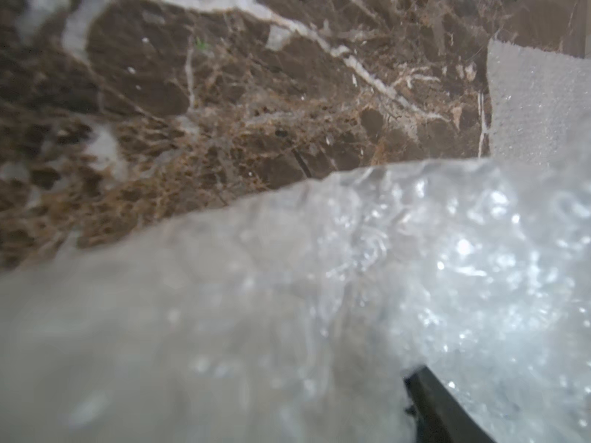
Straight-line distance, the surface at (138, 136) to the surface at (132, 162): 0.3 in.
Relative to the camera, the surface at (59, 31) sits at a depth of 2.9 in.
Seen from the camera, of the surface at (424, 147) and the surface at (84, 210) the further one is the surface at (424, 147).
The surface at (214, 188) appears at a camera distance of 3.7 in.
